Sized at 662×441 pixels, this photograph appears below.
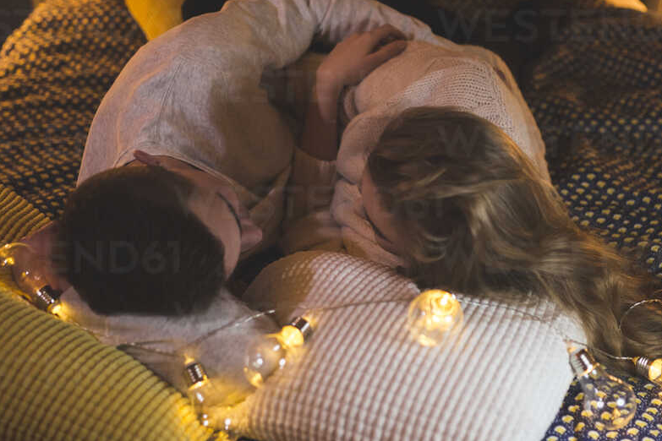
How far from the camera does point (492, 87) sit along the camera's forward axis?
1418 mm

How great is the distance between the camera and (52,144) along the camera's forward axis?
5.84ft

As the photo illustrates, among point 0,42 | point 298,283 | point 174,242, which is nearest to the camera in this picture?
point 174,242

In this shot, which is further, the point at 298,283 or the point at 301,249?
the point at 301,249

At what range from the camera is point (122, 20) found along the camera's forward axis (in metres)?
2.22

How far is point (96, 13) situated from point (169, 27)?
0.91 ft

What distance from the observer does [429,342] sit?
1.04m

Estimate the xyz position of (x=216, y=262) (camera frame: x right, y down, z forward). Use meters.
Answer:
(-0.13, 0.05, 1.03)

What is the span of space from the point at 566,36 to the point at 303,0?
79 centimetres

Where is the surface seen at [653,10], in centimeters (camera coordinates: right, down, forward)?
(102, -66, 274)

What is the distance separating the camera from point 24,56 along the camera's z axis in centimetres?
215

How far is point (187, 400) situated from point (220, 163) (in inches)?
15.8

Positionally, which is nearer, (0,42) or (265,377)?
(265,377)

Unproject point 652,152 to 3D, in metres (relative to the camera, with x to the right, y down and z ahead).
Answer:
(0.66, -0.14, 1.76)

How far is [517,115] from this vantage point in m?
1.46

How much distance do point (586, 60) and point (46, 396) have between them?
1.53 meters

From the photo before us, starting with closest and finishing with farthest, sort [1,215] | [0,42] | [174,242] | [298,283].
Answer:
[174,242] → [298,283] → [1,215] → [0,42]

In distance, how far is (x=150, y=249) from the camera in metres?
0.97

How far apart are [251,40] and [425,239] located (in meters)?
0.56

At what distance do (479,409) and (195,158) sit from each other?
580 millimetres

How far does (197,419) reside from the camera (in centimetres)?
108

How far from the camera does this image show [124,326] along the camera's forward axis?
41.9 inches
